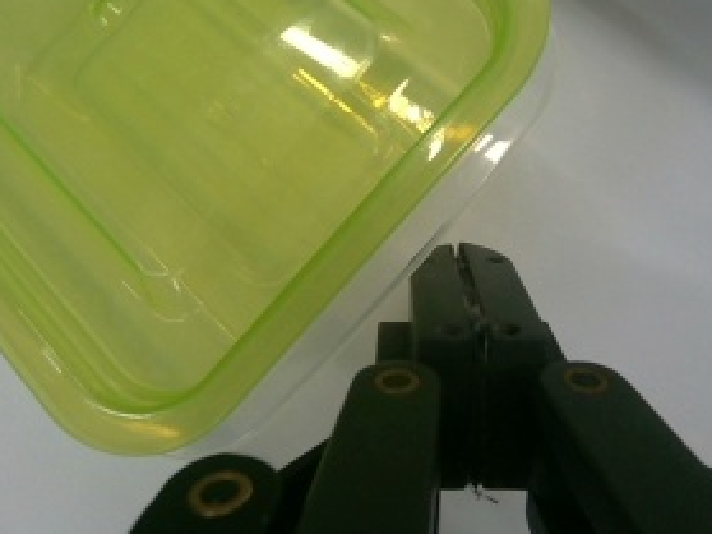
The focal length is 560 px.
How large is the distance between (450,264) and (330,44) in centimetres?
7.4

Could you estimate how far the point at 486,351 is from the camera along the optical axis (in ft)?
0.247

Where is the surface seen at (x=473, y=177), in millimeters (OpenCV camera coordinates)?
(28, -21, 127)

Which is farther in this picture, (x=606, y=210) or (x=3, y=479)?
(x=3, y=479)

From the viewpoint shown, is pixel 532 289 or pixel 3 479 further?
pixel 3 479

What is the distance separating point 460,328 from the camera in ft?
0.256

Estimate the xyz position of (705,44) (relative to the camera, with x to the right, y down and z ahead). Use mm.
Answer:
(87, -56, 129)

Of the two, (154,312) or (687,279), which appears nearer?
(687,279)

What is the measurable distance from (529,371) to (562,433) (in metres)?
0.013

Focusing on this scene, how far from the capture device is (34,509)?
0.513 feet

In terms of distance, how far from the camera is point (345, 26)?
0.468 ft

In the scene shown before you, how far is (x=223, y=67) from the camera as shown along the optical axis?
15.3cm

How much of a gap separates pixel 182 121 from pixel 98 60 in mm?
37

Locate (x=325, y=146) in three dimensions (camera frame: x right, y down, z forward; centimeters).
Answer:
(-0.7, -3.0, 13.8)

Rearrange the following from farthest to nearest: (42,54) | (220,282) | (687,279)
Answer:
(42,54), (220,282), (687,279)

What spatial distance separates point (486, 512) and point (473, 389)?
0.062m

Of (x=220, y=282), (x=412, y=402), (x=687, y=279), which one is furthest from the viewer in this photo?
(x=220, y=282)

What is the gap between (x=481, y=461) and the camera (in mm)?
76

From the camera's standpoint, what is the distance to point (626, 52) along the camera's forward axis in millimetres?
134

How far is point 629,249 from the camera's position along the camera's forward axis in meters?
0.127

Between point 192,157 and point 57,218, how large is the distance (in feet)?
0.144

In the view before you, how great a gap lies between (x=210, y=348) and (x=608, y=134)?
0.373ft

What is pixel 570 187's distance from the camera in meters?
0.133
